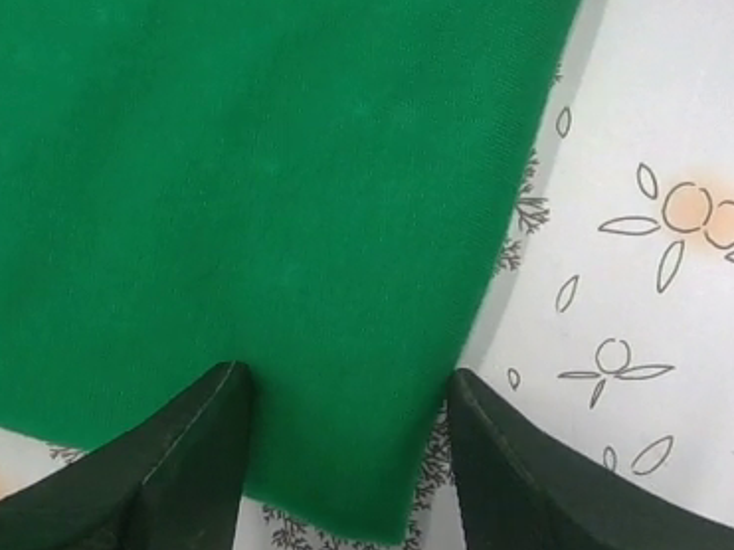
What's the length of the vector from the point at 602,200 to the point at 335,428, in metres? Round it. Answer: 0.07 metres
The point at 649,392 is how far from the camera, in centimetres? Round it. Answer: 15 centimetres
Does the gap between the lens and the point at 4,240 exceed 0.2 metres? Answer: no
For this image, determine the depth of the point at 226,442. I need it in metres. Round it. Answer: 0.13 metres
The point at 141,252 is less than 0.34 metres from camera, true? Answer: yes
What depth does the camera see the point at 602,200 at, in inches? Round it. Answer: 6 inches
